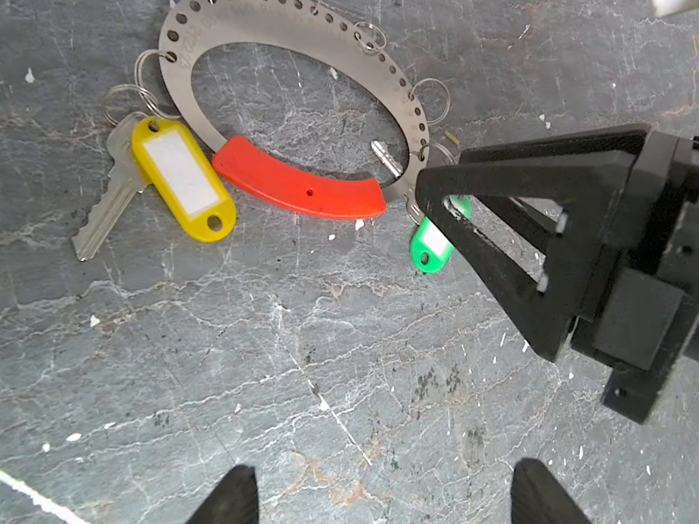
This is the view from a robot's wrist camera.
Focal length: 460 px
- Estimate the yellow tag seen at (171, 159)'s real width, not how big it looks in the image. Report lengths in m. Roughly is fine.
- Close to 0.02 m.
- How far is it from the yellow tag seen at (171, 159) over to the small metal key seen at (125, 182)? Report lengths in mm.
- approx 17 mm
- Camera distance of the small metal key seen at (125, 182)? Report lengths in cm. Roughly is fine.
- The camera is 16 cm from the small metal key seen at (125, 182).
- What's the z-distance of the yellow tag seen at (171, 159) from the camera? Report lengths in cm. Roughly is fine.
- I'd say 17 cm.
